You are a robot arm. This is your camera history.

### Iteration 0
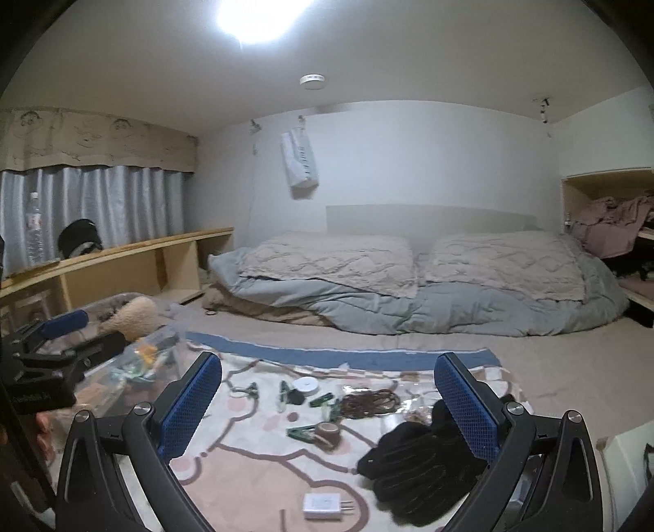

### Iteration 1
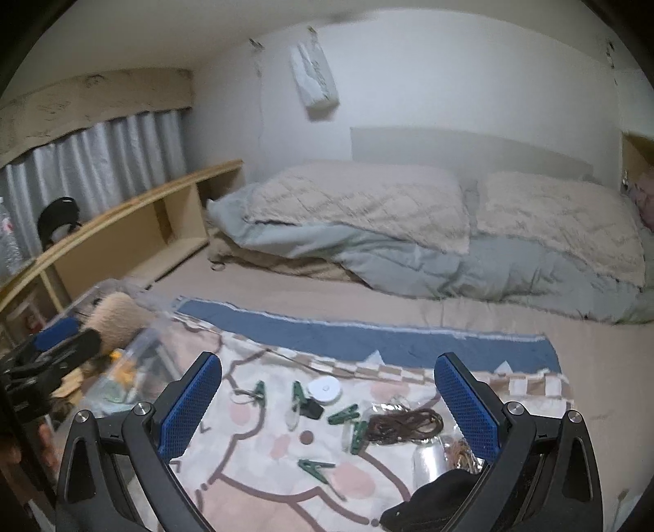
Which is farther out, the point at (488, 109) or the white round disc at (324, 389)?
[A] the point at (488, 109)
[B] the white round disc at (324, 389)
[A] the point at (488, 109)
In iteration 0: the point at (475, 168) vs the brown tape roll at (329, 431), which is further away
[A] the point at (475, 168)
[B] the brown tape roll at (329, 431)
[A] the point at (475, 168)
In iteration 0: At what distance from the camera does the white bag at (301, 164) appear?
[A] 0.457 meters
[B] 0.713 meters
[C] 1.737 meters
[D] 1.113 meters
[D] 1.113 meters
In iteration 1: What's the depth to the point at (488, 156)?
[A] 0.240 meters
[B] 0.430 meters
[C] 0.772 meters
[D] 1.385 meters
[C] 0.772 meters
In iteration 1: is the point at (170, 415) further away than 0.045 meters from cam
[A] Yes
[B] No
[A] Yes
